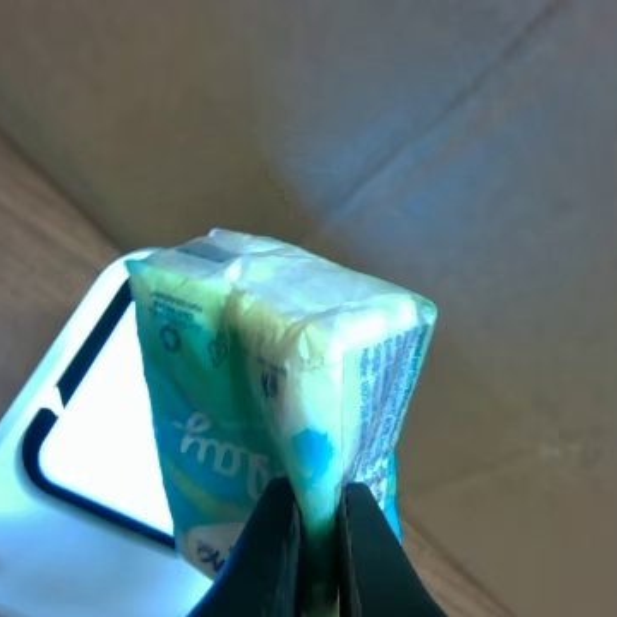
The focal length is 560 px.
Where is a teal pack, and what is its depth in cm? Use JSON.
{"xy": [288, 340], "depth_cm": 7.9}
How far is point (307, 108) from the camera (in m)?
0.21
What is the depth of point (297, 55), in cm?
19.9
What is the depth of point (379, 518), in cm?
7.6
